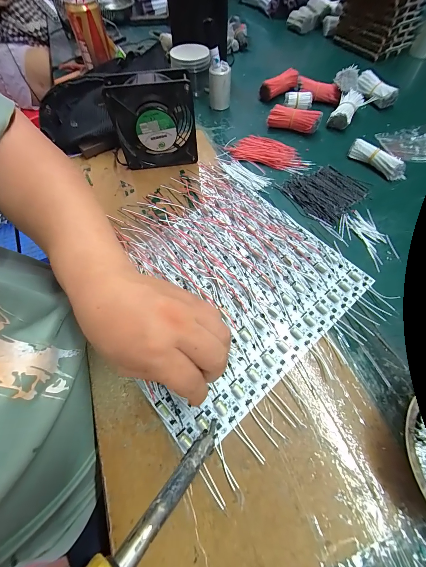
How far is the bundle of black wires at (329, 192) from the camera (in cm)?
38.1
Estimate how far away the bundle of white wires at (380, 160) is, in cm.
39.9
